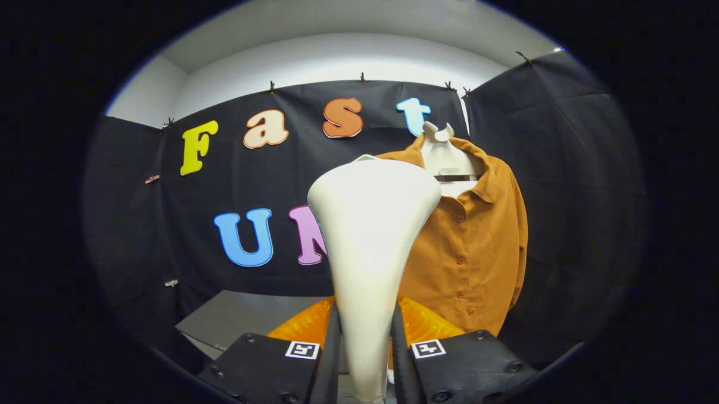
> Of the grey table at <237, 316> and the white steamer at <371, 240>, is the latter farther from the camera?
no
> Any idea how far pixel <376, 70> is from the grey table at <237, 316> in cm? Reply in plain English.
Approximately 147.0 cm.
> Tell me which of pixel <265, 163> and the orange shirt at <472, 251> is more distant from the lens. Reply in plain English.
Pixel <265, 163>.
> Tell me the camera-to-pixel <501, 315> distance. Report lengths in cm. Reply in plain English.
It's 29.0 cm away.
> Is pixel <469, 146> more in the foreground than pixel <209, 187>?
yes
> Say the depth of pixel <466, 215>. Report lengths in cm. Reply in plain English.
33.2 cm from the camera.
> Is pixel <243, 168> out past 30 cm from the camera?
yes
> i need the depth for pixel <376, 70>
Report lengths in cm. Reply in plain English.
Roughly 92.4 cm from the viewpoint.
